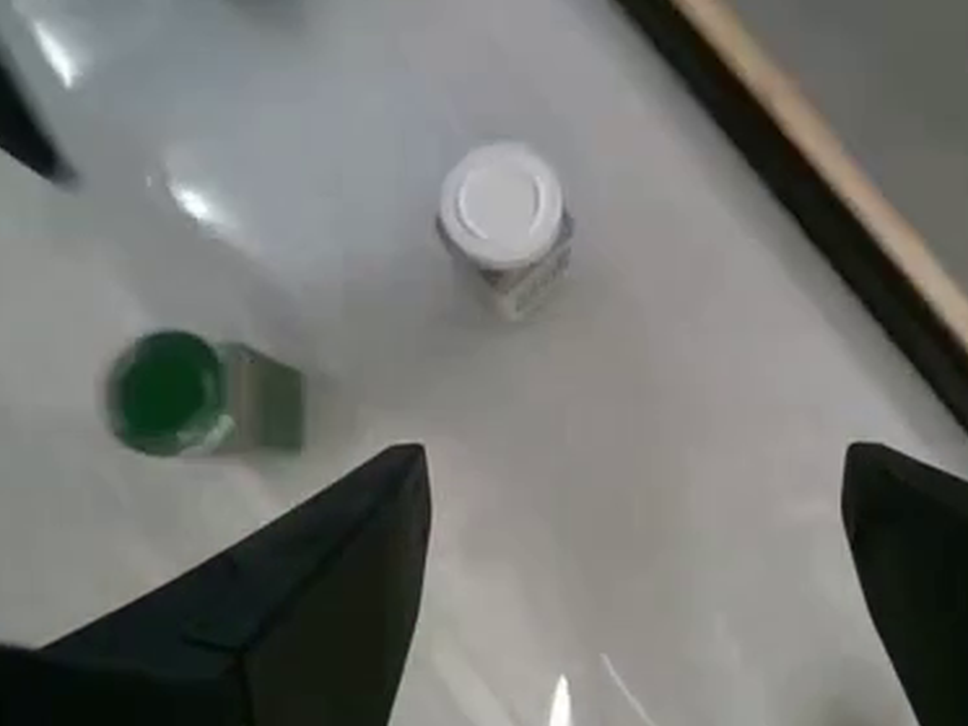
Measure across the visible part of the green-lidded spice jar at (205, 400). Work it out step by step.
Real size ≈ 4.0 cm
Opposite edges: (205, 340), (205, 455)
Size in pixels = 455 - 340 = 115 px
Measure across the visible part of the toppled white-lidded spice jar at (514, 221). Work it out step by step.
Real size ≈ 4.6 cm
Opposite edges: (459, 263), (558, 188)
Size in pixels = √((558 - 459)² + (263 - 188)²) = 124 px
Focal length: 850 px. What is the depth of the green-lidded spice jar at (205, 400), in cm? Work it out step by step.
Depth = focal length × real size / size in pixels = 850 × 4.0 / 115 = 29.6 cm
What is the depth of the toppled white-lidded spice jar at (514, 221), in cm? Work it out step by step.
Depth = focal length × real size / size in pixels = 850 × 4.6 / 124 = 31.5 cm
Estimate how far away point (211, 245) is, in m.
0.41
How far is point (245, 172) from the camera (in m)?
0.42
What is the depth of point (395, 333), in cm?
40.9
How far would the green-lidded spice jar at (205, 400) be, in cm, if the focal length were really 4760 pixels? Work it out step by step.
Depth = focal length × real size / size in pixels = 4760 × 4.0 / 115 = 165.6 cm
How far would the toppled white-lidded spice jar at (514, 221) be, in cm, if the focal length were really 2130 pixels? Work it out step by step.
Depth = focal length × real size / size in pixels = 2130 × 4.6 / 124 = 79.0 cm
